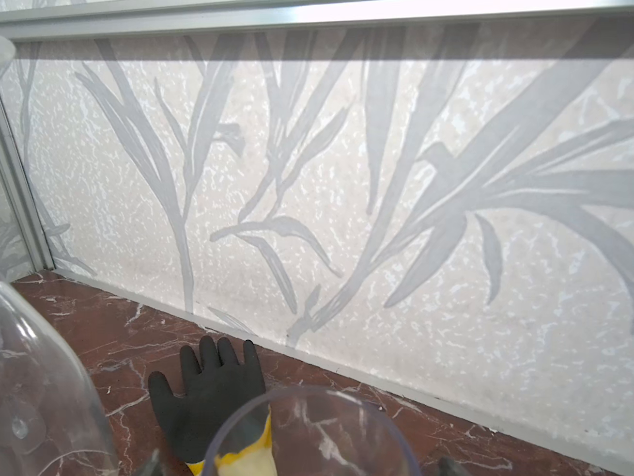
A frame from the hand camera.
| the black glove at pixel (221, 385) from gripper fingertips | 11.7 inches |
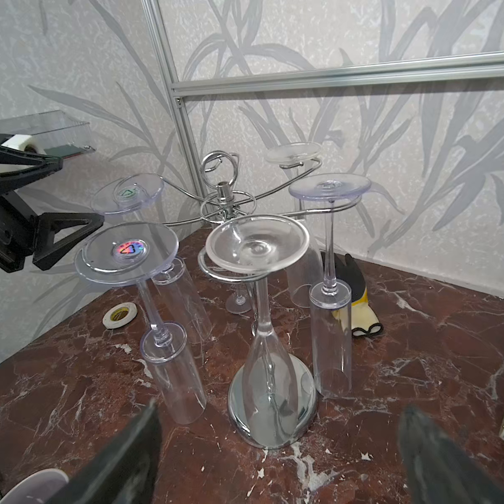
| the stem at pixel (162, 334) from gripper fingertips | 8.6 inches |
